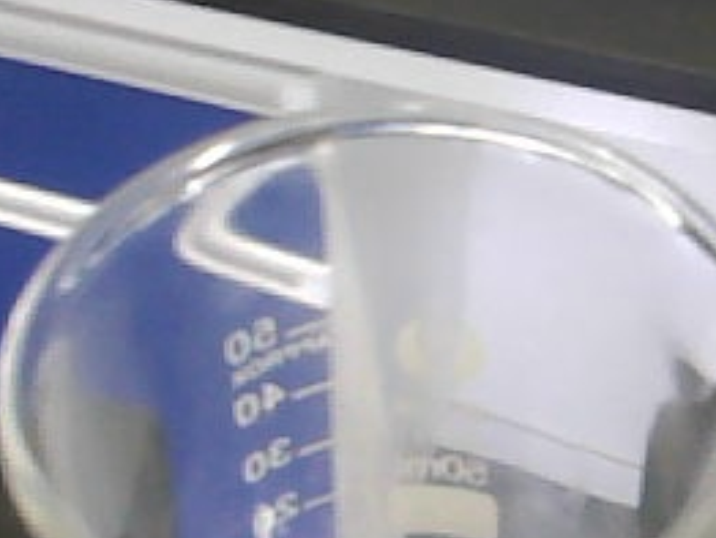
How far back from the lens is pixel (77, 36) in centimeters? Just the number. 82.5
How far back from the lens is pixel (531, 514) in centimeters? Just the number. 12.8
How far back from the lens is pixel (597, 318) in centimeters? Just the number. 12.1
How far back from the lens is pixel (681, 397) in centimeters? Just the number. 11.6
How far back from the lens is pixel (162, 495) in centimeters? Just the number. 11.8
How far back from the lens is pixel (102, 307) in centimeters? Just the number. 11.4
